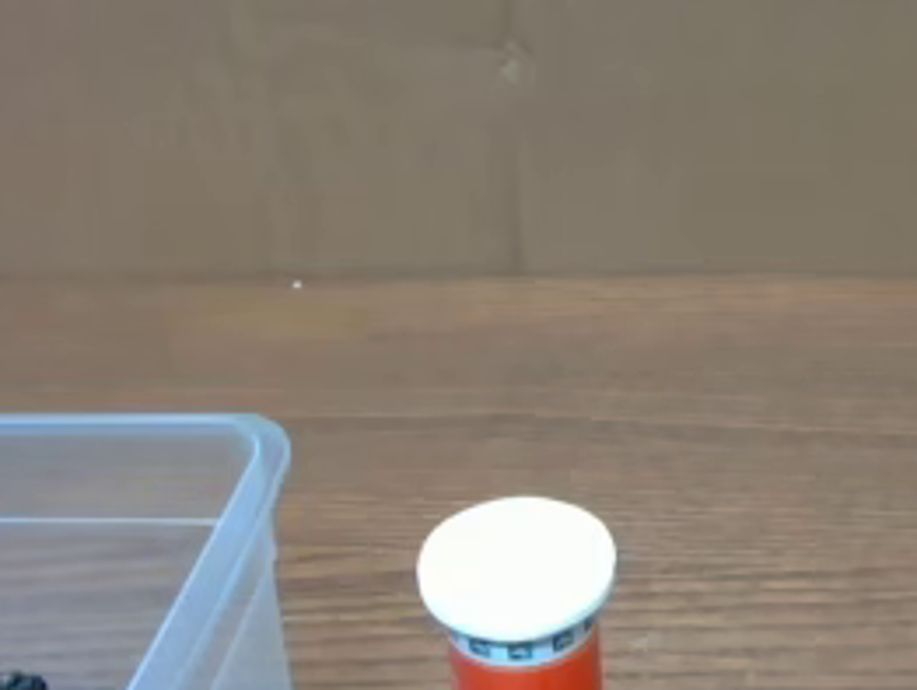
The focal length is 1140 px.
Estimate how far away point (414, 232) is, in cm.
63.9
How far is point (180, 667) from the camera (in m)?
0.230
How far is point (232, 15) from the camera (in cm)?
59.3
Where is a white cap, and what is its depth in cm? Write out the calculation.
Position in the image: (516, 558)
Edges: (418, 570), (614, 570)
Size in pixels = 614 - 418 = 196 px
Real size: about 3.4 cm
Distance = focal length * real size / size in pixels = 1140 * 3.4 / 196 = 19.8 cm
